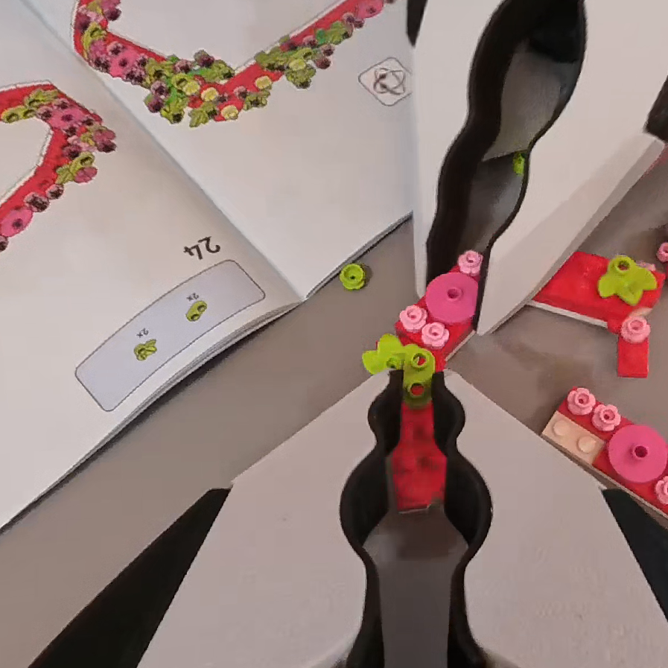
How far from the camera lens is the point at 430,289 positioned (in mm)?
171

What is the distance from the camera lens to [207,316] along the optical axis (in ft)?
0.588

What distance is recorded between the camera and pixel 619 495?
0.086 m

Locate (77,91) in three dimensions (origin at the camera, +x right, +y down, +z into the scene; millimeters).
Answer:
(-80, -75, 226)

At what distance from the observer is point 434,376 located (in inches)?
5.49

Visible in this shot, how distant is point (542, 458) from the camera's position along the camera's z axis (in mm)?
96

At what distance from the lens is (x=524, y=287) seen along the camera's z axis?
15.5cm

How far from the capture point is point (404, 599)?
0.487 ft

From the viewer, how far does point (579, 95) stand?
13.6 cm

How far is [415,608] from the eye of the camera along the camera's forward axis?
0.482ft
